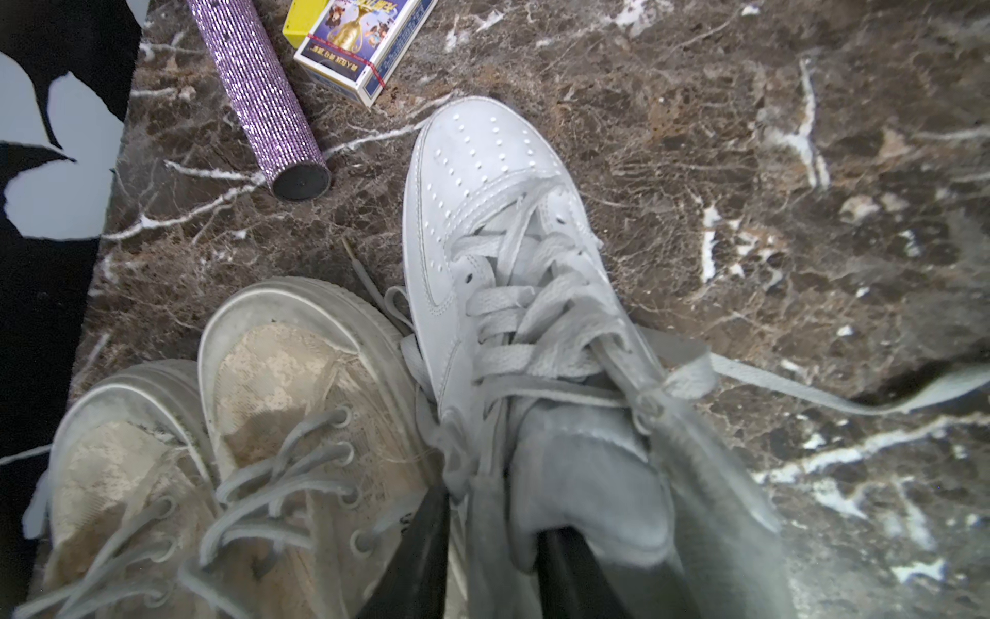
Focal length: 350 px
- end effector lateral offset to the box at (359, 39): left: 3.3 in
- the box at (359, 39) offset from the jaw tips along pointing direction: 8.4 in
- the shoe at (132, 456) side relative to gripper (left/right): left
- Fingers up or down in cam image for the box at (359, 39): up
